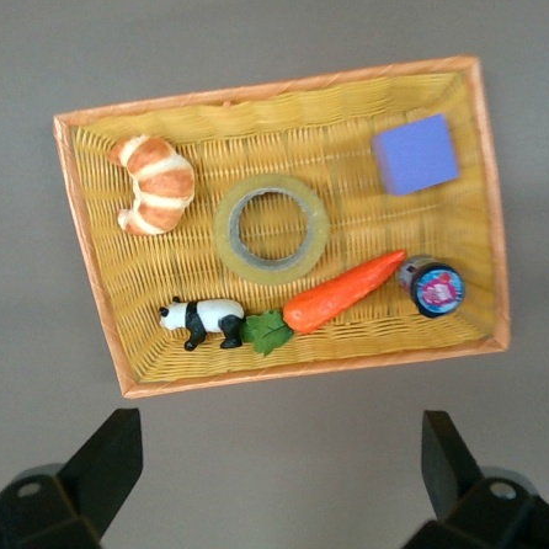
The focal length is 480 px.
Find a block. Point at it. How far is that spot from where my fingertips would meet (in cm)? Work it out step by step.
Where the fingertips would meet: pixel (281, 439), depth ≈ 16.4 cm
Block: pixel (415, 154), depth ≈ 43.8 cm
Ahead = object depth - fingertip depth = 43.8 - 16.4 = 27.4 cm
Right of the fingertips ≈ 10.6 cm
Down from the fingertips ≈ -15.8 cm
Straight-line distance = √(ahead² + right² + down²) = √(27.4² + 10.6² + (-15.8)²) = 33.4 cm
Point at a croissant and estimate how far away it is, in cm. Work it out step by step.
Position in the image: (164, 179)
Edge pixels: (146, 136), (161, 233)
Span in the image = √((161 - 146)² + (233 - 136)²) = 98 px
Physical span ≈ 9.5 cm
Depth = focal length · physical span / span in the image = 480 · 9.5 / 98 = 46.5 cm
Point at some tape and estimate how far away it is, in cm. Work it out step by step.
Position in the image: (243, 262)
Edge pixels: (214, 229), (328, 229)
Span in the image = 328 - 214 = 114 px
Physical span ≈ 11.0 cm
Depth = focal length · physical span / span in the image = 480 · 11.0 / 114 = 46.3 cm
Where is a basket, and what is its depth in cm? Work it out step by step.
Position in the image: (309, 129)
Edge pixels: (84, 259), (499, 200)
Span in the image = √((499 - 84)² + (259 - 200)²) = 419 px
Physical span ≈ 39.8 cm
Depth = focal length · physical span / span in the image = 480 · 39.8 / 419 = 45.6 cm
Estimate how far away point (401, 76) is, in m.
0.437
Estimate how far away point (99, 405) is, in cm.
54.6
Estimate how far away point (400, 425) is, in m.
0.552
